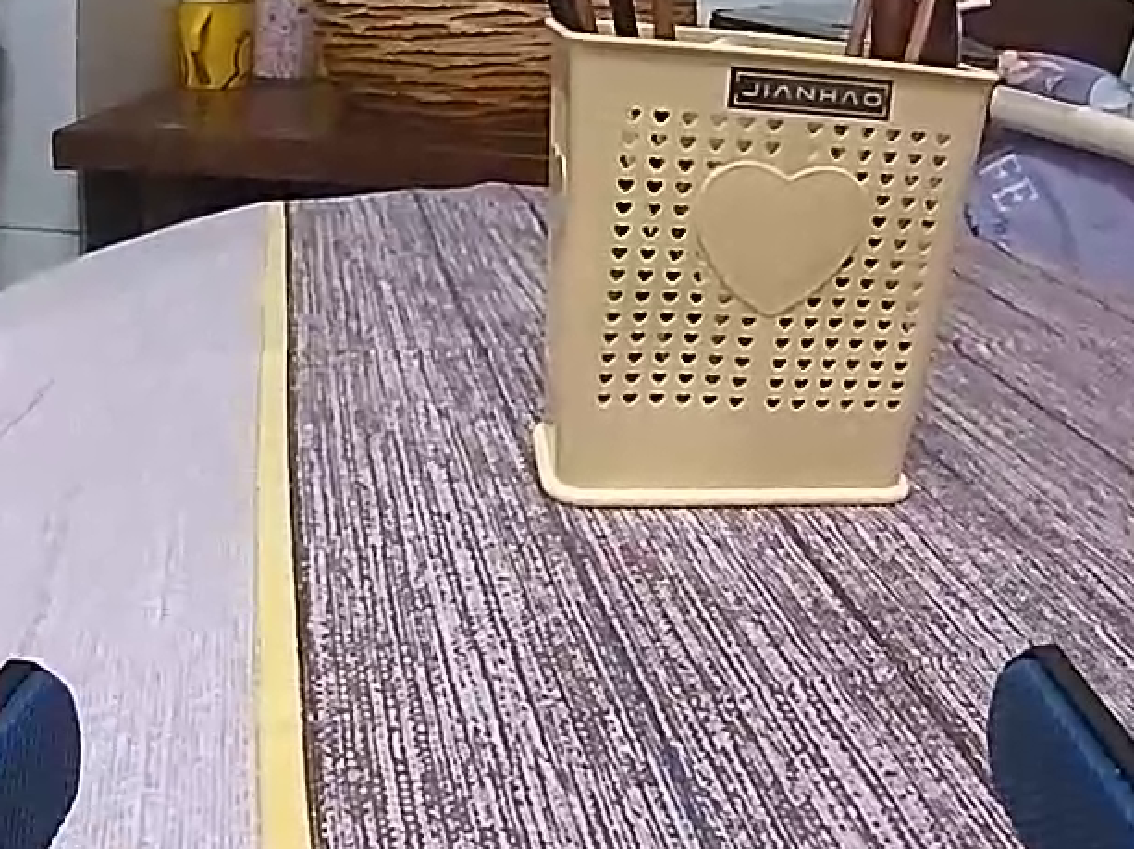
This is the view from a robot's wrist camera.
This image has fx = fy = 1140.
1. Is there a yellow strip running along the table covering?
Yes, there is.
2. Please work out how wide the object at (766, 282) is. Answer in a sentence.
The real-world width of the object at (766, 282) is close to 5.2 cm.
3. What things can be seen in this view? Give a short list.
Cream holder, table covering, yellow container, woven basket, dark wooden surface, blue gripper tips
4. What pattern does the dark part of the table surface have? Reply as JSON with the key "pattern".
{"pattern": "streaky lines"}
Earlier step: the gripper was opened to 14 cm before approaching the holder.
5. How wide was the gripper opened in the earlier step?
14 cm
